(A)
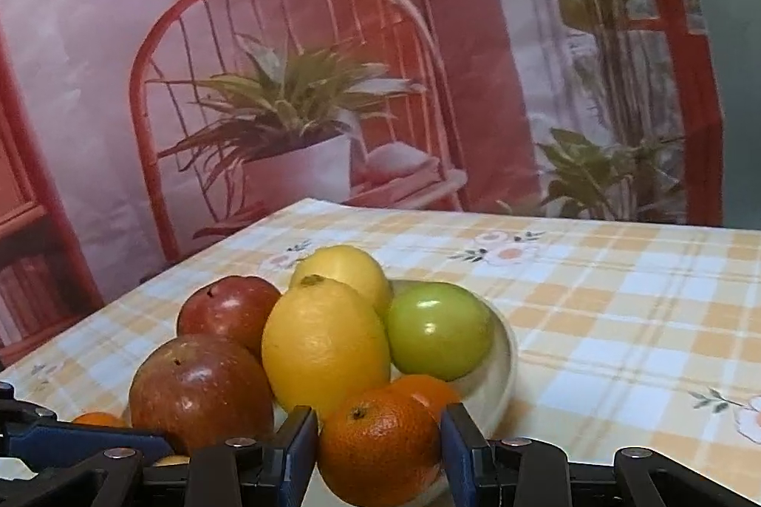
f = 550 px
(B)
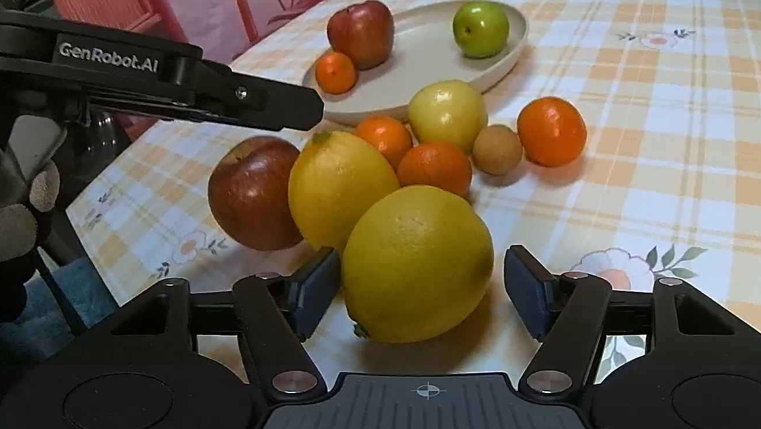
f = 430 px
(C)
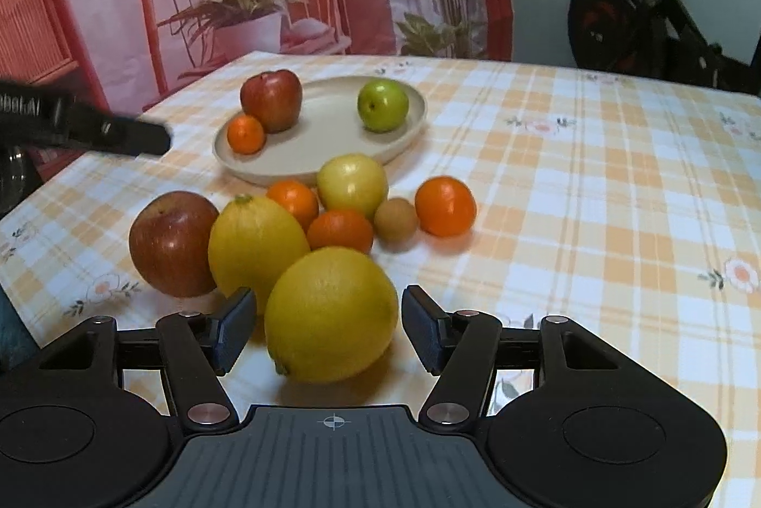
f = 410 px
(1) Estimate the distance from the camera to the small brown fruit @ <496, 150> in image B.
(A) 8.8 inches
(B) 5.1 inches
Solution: A
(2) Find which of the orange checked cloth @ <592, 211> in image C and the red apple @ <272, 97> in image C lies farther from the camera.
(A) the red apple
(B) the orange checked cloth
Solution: A
